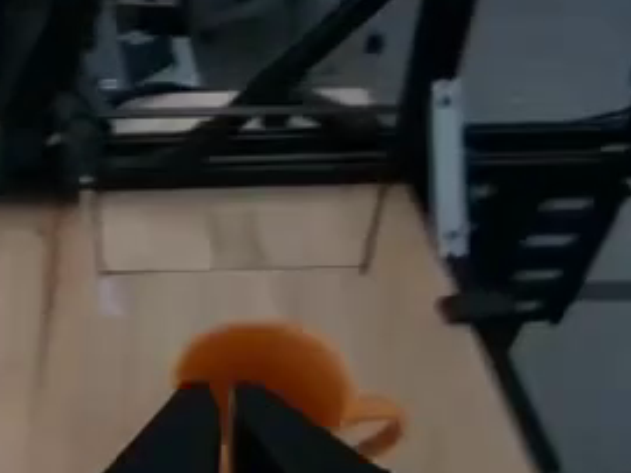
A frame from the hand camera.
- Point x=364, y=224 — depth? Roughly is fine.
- 72 centimetres.
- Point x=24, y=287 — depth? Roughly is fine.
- 60 centimetres.
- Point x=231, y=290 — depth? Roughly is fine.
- 63 centimetres.
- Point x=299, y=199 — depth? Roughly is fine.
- 74 centimetres.
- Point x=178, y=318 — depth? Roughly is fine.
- 60 centimetres.
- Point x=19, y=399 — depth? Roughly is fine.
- 51 centimetres.
